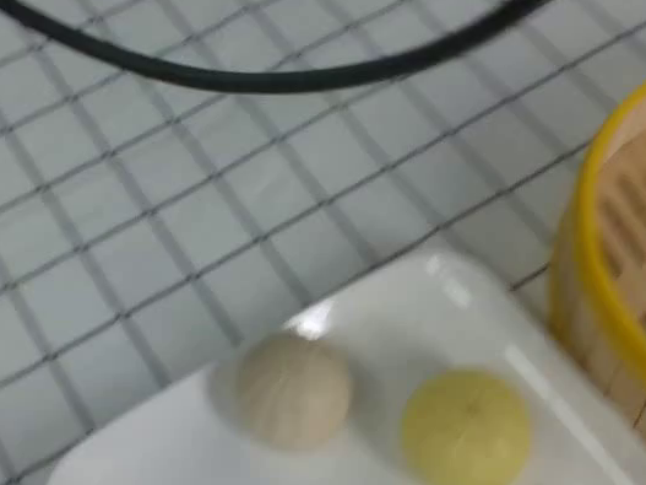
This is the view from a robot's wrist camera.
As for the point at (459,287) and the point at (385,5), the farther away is the point at (385,5).
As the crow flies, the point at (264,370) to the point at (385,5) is two hundred eighty-six millimetres.
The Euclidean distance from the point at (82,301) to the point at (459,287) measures one hundred eighty-eight millimetres.
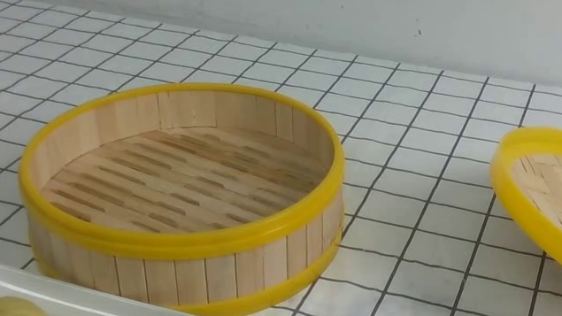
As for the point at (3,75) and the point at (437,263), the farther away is the point at (3,75).
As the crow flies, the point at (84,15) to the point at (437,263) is six hundred seventeen millimetres.
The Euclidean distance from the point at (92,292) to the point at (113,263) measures twenty-four millimetres.
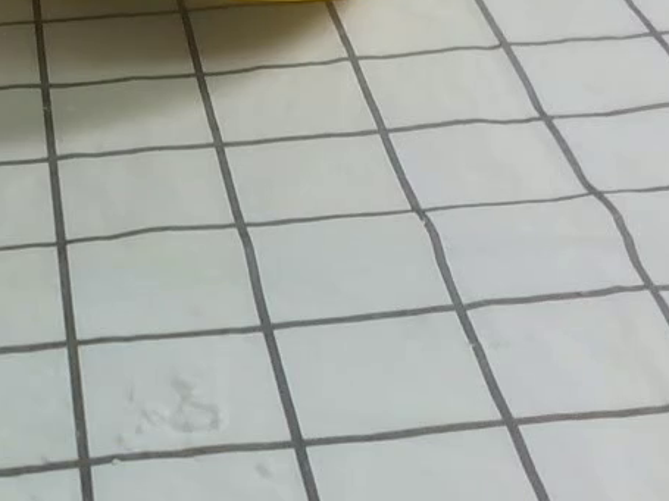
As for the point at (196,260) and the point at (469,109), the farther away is the point at (469,109).
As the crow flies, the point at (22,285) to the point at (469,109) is one hundred forty-six millimetres.
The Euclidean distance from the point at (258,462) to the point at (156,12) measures two hundred two millimetres.
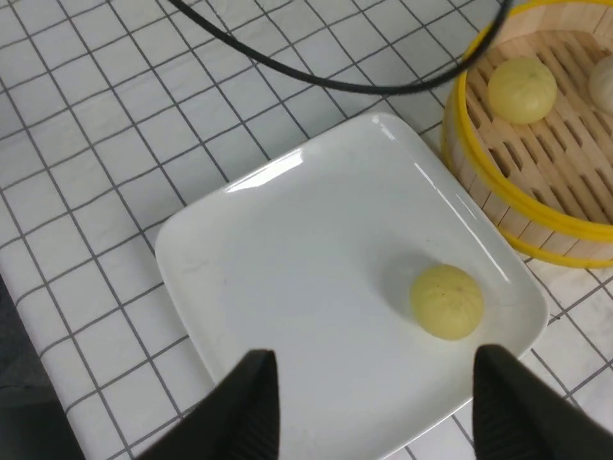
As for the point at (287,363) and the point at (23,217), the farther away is the point at (23,217).
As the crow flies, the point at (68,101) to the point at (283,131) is one hundred ninety-seven millimetres.
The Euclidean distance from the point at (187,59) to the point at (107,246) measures one hundred ninety-seven millimetres.
